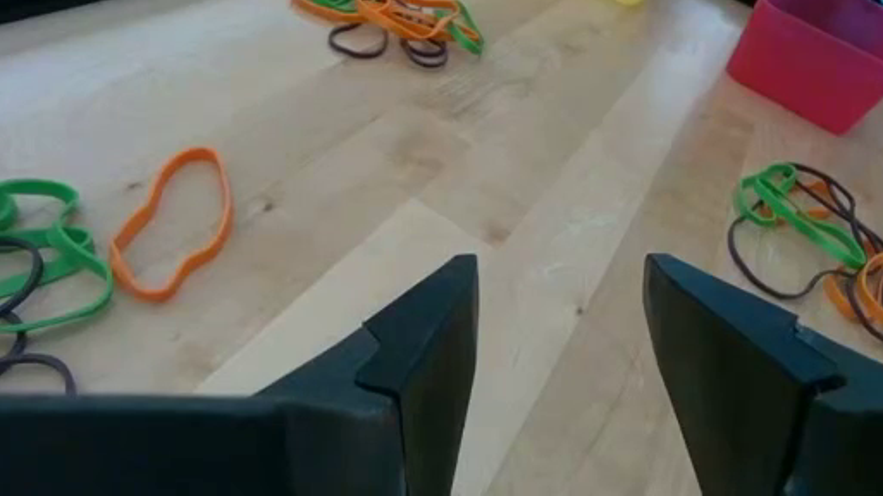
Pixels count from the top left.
In the left-right direction, how far is the shallow red plastic basket located at column 821, row 57 from the fingers?
[a] right 22.9 cm [b] left 22.9 cm
[a]
Is the shallow red plastic basket located at column 821, row 57 still farther away than 20 cm along the line the tool tip is pointing?
[a] Yes [b] No
[a]
